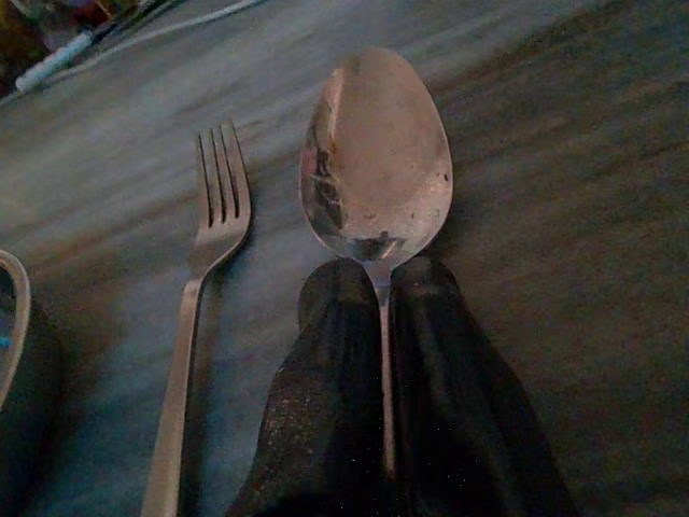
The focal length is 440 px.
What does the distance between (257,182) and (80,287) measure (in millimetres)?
73

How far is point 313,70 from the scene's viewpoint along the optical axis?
162 millimetres

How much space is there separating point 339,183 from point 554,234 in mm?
56

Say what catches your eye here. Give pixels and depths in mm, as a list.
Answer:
- silver metal spoon [375, 162]: 117 mm

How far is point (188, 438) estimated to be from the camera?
0.095 metres

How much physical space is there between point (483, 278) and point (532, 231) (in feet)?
0.054

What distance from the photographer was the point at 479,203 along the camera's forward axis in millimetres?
103

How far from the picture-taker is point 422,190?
0.372 ft

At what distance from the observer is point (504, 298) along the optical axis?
3.38 inches

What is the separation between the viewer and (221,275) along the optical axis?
4.81 inches

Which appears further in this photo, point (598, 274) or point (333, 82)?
point (333, 82)

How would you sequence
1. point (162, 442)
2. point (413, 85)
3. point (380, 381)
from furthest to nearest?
point (413, 85) > point (162, 442) > point (380, 381)

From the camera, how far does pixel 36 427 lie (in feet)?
0.373

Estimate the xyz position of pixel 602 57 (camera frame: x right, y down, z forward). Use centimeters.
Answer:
(6.7, -5.0, 11.2)

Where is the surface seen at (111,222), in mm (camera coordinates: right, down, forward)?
(-88, -11, 164)

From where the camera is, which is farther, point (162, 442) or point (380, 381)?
point (162, 442)

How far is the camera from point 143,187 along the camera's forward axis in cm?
16.8

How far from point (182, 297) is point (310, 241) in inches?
1.58
